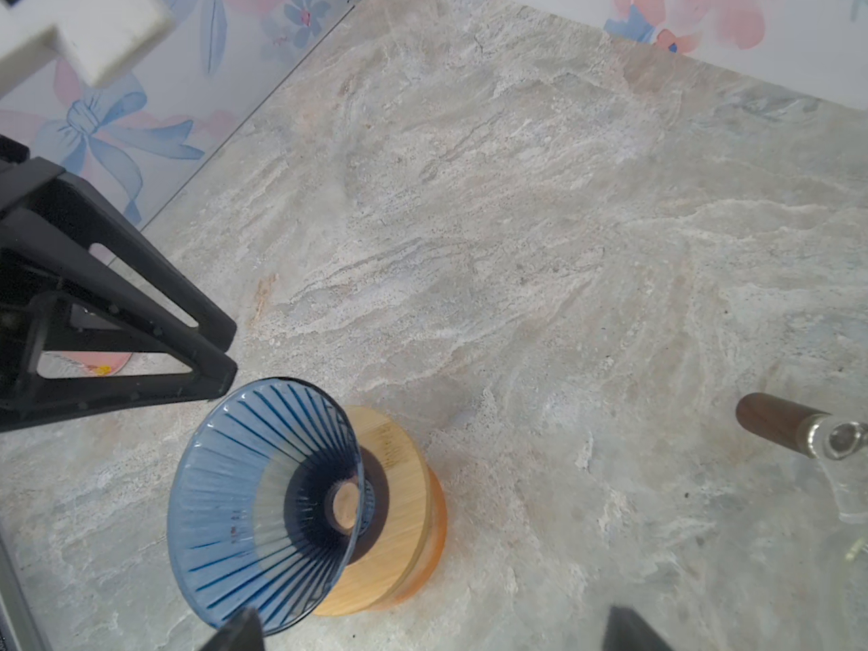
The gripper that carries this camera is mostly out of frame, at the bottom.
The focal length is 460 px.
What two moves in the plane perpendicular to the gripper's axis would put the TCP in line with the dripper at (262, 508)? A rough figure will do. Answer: Shift 8 cm to the left and 7 cm down.
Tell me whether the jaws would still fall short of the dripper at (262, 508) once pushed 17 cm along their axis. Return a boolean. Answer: False
